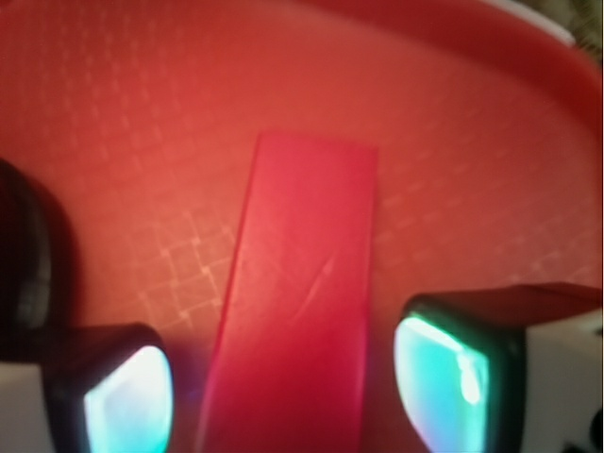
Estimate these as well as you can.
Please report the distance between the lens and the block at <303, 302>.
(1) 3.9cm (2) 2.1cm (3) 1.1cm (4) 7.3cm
4
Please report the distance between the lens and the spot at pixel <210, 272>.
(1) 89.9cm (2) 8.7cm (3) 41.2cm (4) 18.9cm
2
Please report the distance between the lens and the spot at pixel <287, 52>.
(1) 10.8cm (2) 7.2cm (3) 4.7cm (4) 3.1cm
1
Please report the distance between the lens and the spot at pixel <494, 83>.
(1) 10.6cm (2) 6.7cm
1
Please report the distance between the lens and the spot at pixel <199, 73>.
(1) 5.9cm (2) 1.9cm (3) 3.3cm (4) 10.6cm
4
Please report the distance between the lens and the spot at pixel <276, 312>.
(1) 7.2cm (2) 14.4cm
1
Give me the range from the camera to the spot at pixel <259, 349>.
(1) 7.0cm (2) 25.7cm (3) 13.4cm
1
